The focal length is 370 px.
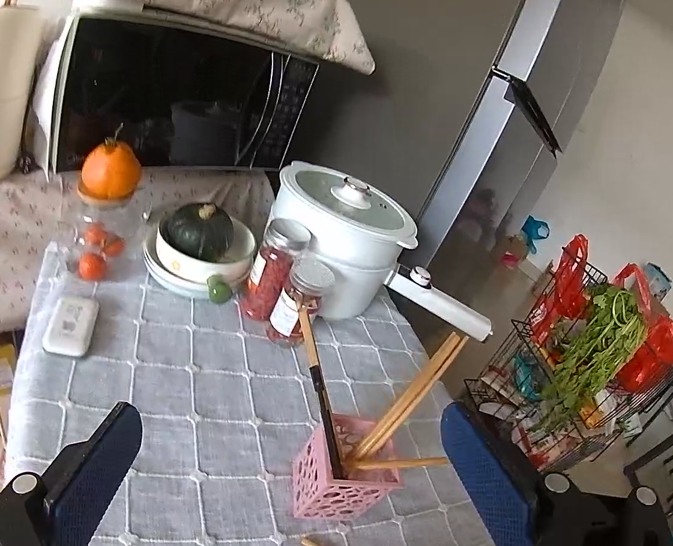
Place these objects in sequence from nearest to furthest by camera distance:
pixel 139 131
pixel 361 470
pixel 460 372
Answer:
pixel 361 470 < pixel 139 131 < pixel 460 372

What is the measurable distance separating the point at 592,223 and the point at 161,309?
9.364 ft

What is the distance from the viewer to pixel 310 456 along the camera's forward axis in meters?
0.328

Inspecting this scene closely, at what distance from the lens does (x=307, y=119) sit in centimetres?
90.4

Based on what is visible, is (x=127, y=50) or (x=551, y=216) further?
(x=551, y=216)

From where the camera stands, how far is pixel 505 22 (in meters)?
0.551

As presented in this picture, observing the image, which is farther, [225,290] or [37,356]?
[225,290]

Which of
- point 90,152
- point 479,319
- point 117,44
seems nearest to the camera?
point 117,44

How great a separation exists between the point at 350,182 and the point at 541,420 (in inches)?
20.63

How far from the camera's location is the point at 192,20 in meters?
0.421

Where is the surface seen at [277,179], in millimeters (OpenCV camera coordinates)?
(-133, -217, 830)

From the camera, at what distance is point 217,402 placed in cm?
39.3

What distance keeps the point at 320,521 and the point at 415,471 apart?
0.155 m

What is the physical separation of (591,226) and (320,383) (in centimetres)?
281.2

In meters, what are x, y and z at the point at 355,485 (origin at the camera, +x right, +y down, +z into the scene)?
(0.020, 0.175, 0.272)

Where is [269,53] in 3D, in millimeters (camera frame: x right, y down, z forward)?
(-102, -381, 550)

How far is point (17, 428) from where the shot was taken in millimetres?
245

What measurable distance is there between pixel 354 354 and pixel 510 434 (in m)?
0.391

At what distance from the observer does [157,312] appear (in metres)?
0.460

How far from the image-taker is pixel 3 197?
0.393m

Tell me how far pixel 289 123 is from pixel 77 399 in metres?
0.602

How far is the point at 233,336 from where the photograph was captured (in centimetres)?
49.0

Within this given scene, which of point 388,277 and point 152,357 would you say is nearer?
point 152,357
